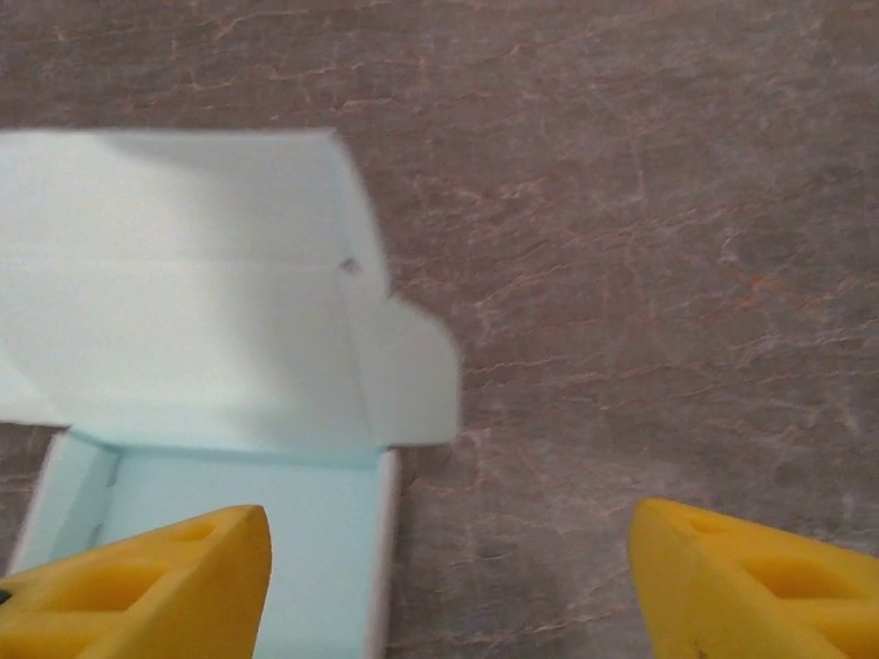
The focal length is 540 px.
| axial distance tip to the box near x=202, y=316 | 0.093 m. |
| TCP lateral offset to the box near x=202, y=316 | Left 0.081 m. |
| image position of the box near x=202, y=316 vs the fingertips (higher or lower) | Higher. |
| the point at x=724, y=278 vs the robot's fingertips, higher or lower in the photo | Higher. |
